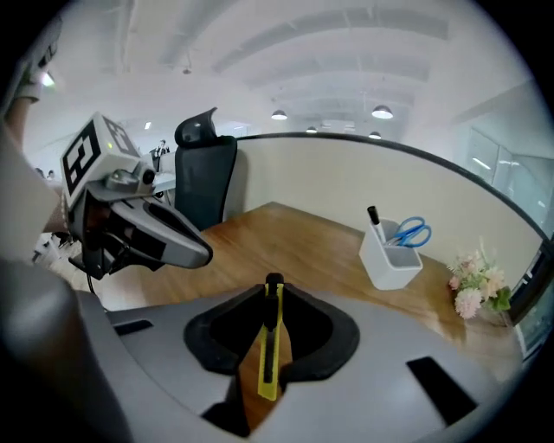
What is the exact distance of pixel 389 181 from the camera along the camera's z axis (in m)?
0.294

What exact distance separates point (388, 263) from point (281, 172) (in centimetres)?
44.6

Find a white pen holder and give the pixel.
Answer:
[390, 260]

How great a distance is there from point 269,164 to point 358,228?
0.415 metres

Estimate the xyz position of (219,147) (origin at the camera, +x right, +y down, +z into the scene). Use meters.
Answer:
(-0.258, -0.333, 0.529)

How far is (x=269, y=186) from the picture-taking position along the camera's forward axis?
554mm

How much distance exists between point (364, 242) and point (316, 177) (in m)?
0.262

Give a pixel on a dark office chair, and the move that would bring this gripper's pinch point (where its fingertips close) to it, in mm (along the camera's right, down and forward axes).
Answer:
(207, 178), offset (-336, -260, 490)

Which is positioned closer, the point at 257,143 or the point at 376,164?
the point at 376,164

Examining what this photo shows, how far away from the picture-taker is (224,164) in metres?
0.532

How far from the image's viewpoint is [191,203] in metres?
0.685

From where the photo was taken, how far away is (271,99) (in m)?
3.674

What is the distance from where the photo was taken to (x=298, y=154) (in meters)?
0.435

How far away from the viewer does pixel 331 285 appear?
21.0 centimetres

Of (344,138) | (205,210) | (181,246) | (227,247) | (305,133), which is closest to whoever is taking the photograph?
(181,246)

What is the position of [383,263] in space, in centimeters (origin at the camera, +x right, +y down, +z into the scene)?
(18.8, 7.6, 18.3)

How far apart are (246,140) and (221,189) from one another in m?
0.254

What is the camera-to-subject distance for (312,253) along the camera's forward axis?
0.942 feet

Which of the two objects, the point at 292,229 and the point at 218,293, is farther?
the point at 292,229

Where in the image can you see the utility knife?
(270, 363)
